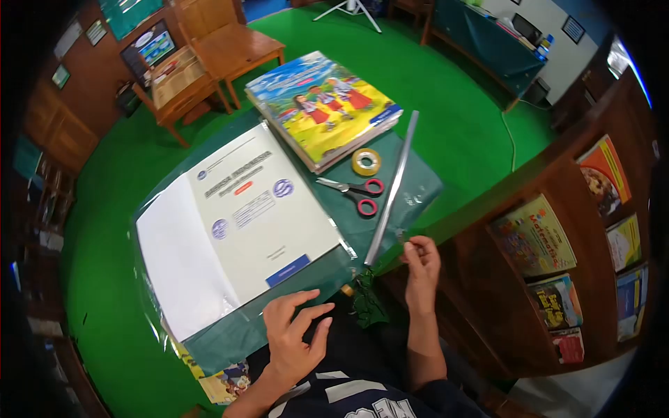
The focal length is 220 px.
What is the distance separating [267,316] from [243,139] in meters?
0.333

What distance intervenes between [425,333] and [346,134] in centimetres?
37.0

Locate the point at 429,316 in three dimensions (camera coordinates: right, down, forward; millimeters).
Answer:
(151, 173, 299)

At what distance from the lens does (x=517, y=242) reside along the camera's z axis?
399mm

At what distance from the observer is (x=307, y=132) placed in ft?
1.171

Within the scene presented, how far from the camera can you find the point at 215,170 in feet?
1.196

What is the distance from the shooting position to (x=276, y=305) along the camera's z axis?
258mm

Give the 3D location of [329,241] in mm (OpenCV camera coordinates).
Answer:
(-13, 47, 336)

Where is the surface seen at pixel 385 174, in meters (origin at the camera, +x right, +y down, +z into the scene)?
(0.085, -0.066, 0.371)

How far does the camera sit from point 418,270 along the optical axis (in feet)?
1.025

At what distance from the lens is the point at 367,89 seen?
15.24 inches

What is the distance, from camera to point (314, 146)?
0.346 m

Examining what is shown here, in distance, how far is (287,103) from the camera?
38.2 centimetres

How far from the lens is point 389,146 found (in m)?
0.395

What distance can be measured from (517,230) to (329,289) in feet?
1.516

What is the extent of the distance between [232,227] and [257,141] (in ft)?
0.570

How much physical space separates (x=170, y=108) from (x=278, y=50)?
0.759m
